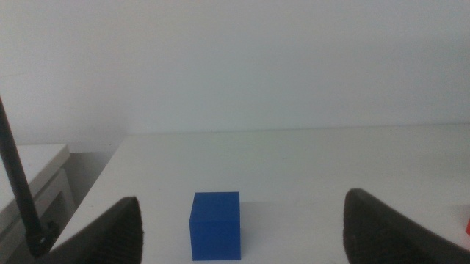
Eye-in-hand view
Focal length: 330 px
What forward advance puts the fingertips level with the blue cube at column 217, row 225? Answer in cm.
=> 16.7 centimetres
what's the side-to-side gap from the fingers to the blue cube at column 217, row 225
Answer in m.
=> left: 0.021 metres
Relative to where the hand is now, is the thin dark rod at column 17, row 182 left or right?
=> left
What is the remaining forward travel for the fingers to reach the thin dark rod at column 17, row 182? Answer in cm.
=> 25.8 centimetres
